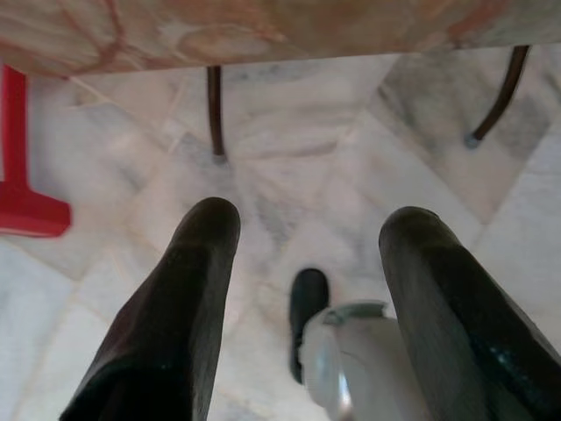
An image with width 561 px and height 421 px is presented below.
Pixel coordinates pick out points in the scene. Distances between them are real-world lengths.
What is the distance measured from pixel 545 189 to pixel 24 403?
1.034m

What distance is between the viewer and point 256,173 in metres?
0.662

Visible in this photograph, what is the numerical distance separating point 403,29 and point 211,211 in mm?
357

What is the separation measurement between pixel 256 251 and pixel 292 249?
6.6 centimetres

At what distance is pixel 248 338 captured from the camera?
2.082 ft

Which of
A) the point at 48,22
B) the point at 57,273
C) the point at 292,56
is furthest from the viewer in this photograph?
the point at 57,273

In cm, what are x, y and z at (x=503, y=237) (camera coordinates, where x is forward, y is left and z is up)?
(66.2, -42.2, -5.7)

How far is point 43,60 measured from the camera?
366 millimetres

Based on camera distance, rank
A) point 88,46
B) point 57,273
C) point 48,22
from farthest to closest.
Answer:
point 57,273, point 88,46, point 48,22

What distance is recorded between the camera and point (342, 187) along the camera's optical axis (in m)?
0.663

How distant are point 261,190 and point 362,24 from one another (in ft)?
1.193

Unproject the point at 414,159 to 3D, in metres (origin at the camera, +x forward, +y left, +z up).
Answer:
(0.671, -0.254, 0.091)

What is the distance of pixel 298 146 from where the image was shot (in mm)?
668

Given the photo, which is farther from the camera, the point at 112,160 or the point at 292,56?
the point at 112,160

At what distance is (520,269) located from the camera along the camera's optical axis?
65.7 centimetres

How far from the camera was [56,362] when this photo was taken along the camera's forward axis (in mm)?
628

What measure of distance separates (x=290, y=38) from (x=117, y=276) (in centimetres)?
51.1

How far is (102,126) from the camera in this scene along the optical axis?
66.7cm

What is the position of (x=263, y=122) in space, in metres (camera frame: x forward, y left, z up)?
(0.671, 0.032, 0.161)

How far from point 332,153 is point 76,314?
1.810ft

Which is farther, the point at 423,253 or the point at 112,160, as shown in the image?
the point at 112,160

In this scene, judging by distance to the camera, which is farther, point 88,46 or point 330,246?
point 330,246

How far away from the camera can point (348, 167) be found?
0.667 m
